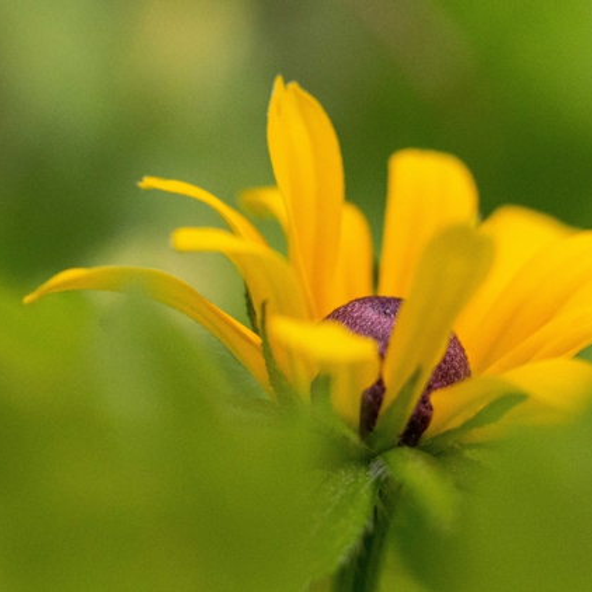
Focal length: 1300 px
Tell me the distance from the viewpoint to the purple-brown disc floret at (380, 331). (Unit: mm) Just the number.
148

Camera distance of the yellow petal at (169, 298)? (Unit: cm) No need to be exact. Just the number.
13

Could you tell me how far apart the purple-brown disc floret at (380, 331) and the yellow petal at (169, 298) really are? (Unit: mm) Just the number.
30

